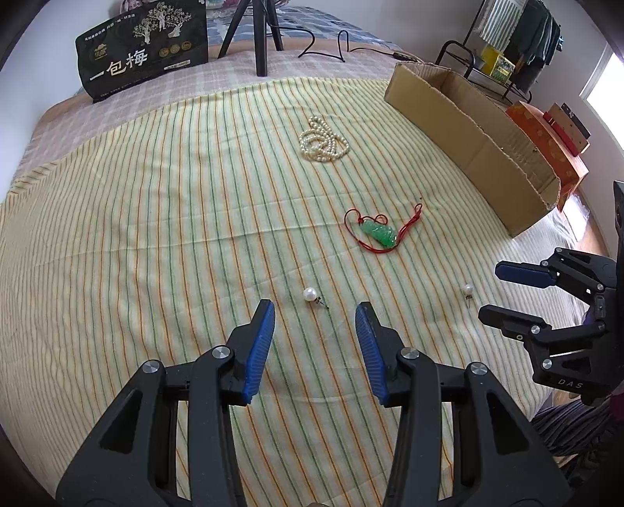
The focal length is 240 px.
### Tell me the distance from the viewpoint to the point at (471, 291). (in cm) Answer in a sentence.
The camera's distance to the point at (471, 291) comes out to 16.1 centimeters.

### Find the distance between the point at (131, 159) and the camera. (in cm) Answer in a sentence.
Relative to the camera, the point at (131, 159) sits at a depth of 17.2 centimeters.

### I'd like the distance from the camera to the point at (132, 115). (in cm) Answer in a sentence.
The point at (132, 115) is at a depth of 20.5 centimeters.

### From this vantage point, how far off is the point at (347, 397), in cm? Answer in a sentence.
From the lens, the point at (347, 397) is about 12.2 centimeters away.

### Estimate depth: the point at (420, 360). (in cm) Answer in a sentence.
The camera sees the point at (420, 360) at a depth of 7.2 centimeters.

